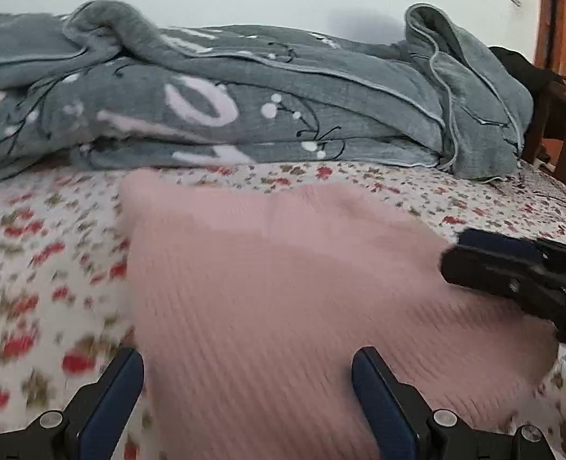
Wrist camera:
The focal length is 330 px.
* **the surface at (428, 9) distance from viewpoint:** 53.6 cm
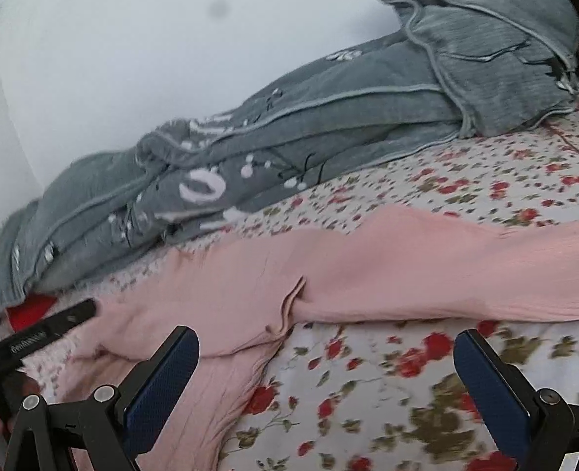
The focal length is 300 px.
* **the surface at (198, 50) distance from viewpoint:** 73.2 cm
